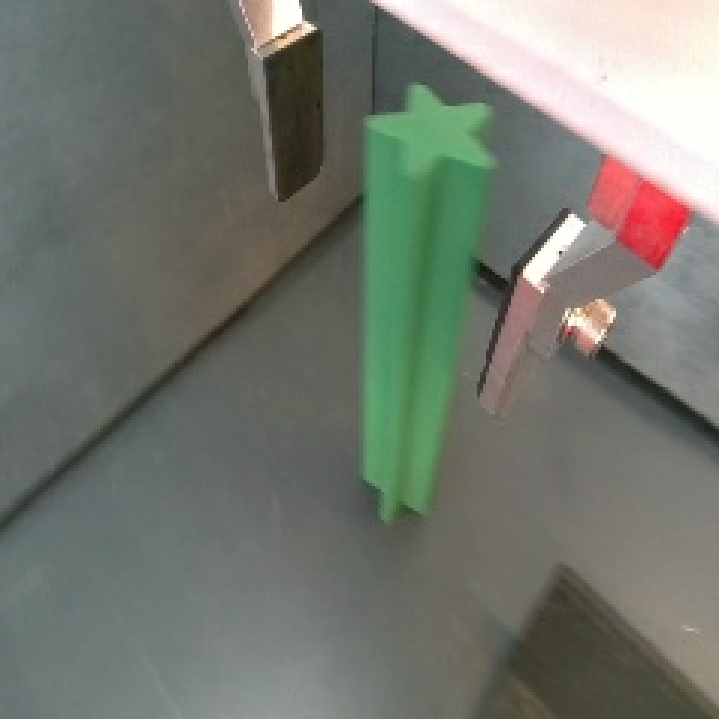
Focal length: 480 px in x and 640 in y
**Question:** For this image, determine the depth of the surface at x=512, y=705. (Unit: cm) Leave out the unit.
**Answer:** 18.9

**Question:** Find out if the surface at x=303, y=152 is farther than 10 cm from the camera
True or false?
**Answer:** True.

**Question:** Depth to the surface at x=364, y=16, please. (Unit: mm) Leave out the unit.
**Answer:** 345

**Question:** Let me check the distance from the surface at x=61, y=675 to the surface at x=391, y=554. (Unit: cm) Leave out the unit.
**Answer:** 14.9

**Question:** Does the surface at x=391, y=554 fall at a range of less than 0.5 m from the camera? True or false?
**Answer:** True.

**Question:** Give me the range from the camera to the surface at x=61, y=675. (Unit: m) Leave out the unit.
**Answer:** 0.200

